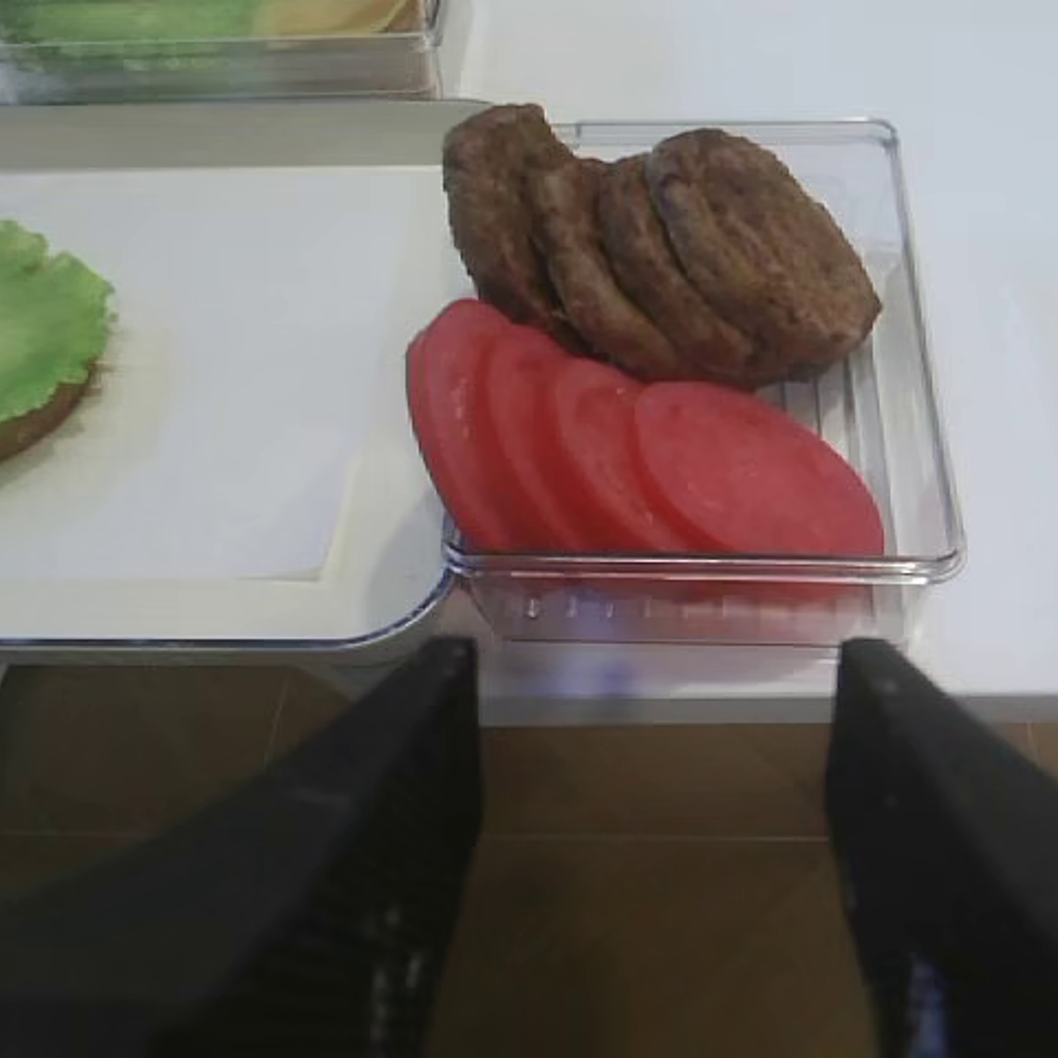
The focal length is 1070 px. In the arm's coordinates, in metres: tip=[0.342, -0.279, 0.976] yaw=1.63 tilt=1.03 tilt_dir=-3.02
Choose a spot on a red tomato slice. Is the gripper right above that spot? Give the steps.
Red tomato slice: at (743, 479)
Going straight down, the gripper lands at: (720, 1018)
Gap right in the picture ≈ 0.012 m
Gap up in the picture ≈ 0.133 m
Picture right, in the arm's axes = (cos(yaw), sin(yaw)) = (cos(1.63), sin(1.63)) = (-0.059, 0.998)
Picture up, in the arm's axes = (-sin(yaw), cos(yaw)) = (-0.998, -0.059)
Move = gap right × picture right + gap up × picture up = 0.012 × (-0.059, 0.998) + 0.133 × (-0.998, -0.059) = (-0.133, 0.004) m
Target = tip + move = (0.342, -0.279) + (-0.133, 0.004) = (0.209, -0.275) m
Distance to move = √((-0.133)² + 0.004²) = 0.133 m
Lined up (within 0.02 m)? 0.133 ≥ 0.02, so no
